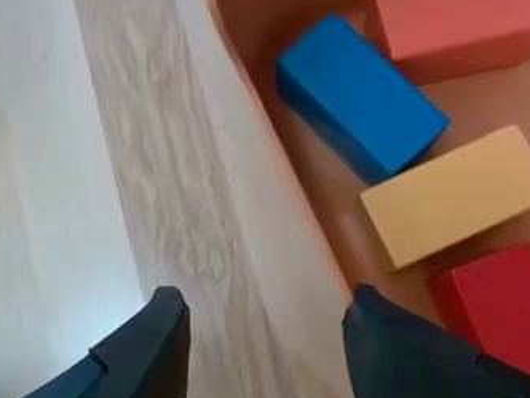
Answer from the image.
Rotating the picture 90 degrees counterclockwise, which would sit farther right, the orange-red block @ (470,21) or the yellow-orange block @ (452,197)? the yellow-orange block
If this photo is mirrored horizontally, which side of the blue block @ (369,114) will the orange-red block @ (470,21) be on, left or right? left
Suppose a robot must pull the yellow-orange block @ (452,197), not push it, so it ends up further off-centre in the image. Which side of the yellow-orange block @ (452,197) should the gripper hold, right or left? right
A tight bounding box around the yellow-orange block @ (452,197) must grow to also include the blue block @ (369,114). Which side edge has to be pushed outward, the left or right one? left
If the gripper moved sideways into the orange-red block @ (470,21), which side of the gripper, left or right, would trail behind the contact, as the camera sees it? left
